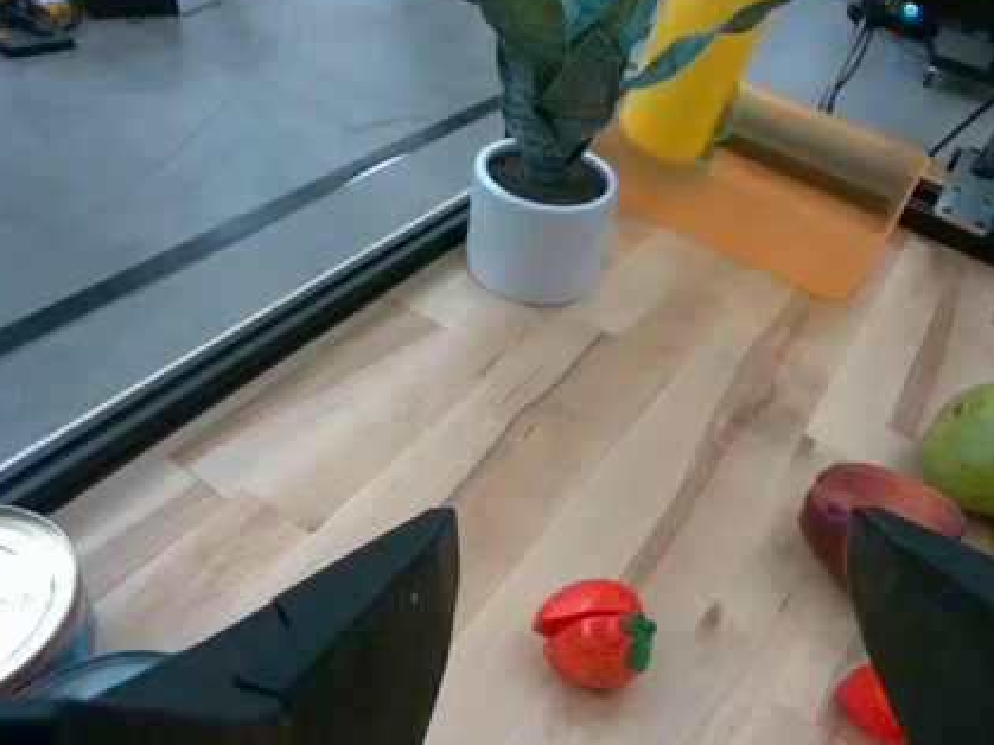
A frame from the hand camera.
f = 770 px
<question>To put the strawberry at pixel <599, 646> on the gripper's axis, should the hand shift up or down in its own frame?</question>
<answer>down</answer>
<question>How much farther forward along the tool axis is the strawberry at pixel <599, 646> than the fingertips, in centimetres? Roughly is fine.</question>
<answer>16</answer>
